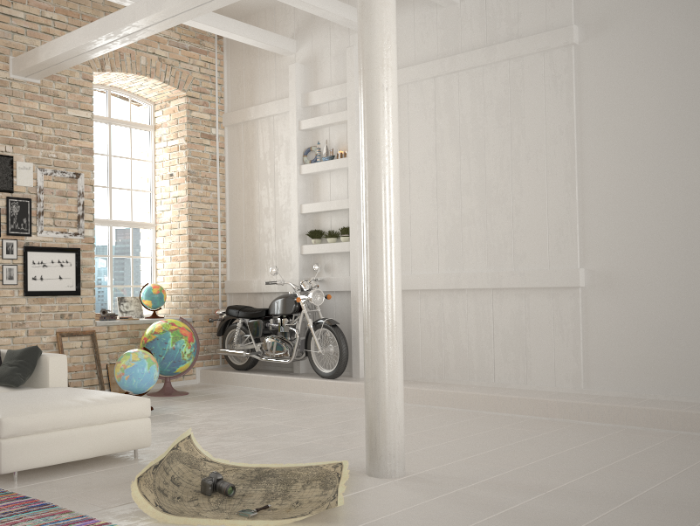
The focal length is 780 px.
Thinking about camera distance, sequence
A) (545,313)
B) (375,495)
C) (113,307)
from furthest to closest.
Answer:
(113,307), (545,313), (375,495)

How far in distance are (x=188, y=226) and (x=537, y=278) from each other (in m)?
4.36

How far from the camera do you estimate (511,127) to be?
314 inches

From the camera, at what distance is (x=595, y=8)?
7.56 metres

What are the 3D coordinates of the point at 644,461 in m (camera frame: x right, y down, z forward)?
(1.89, 1.29, 5.39)

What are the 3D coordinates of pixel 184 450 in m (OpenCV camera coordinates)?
(-1.03, 1.18, 4.79)

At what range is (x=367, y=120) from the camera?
4.87 meters

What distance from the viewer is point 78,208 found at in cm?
842

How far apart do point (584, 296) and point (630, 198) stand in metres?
0.95

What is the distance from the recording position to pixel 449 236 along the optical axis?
27.4ft

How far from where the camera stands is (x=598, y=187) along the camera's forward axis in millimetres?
7505

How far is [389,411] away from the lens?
4785 mm

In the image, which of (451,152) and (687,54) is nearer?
(687,54)

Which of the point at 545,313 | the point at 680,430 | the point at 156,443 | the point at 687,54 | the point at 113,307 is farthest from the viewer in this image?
the point at 113,307

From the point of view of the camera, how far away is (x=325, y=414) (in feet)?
23.9

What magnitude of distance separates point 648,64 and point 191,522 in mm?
5710

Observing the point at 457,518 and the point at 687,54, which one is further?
the point at 687,54

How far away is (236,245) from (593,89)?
476 cm

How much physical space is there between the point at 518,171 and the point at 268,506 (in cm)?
491

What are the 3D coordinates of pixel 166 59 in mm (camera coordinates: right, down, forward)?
(-2292, -2550, 9577)

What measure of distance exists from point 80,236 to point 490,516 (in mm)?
5976

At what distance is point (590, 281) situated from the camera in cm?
753

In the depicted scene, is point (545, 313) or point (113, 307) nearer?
point (545, 313)
